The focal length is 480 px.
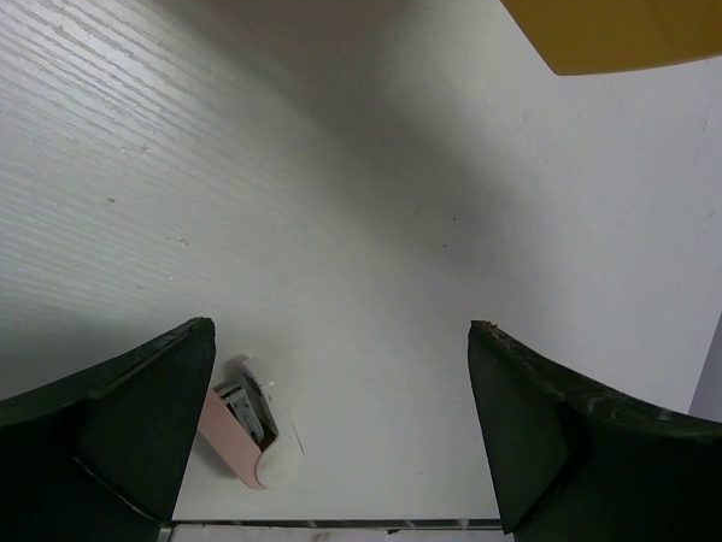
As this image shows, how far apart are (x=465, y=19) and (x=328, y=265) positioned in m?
0.18

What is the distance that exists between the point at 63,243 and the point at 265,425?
0.414 feet

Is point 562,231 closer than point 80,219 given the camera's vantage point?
No

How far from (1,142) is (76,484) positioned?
0.487 ft

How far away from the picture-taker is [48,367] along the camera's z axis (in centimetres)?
19.0

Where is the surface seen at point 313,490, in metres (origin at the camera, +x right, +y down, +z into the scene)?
(-0.029, 0.134, 0.286)

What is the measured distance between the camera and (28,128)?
17.3cm

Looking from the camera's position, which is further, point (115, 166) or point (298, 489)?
point (298, 489)

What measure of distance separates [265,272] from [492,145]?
18.5 cm

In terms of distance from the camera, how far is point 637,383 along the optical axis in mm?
552

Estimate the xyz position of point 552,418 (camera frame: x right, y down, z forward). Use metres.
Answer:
(0.034, 0.026, 0.084)

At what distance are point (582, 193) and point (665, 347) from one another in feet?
1.02

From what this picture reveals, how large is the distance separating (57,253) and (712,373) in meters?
0.86

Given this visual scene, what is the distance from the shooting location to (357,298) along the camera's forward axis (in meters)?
0.28

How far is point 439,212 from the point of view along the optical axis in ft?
1.01

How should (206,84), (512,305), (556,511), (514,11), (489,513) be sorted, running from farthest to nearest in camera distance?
(489,513), (512,305), (206,84), (514,11), (556,511)

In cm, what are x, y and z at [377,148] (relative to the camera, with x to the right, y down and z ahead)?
(1.0, -6.9, 27.0)

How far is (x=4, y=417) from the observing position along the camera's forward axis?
71mm

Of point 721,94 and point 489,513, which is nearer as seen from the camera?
point 489,513

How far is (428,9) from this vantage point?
0.27m

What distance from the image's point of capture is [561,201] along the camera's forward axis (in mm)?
389

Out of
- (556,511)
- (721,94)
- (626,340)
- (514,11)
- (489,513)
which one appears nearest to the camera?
(556,511)

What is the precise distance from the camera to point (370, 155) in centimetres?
26.8
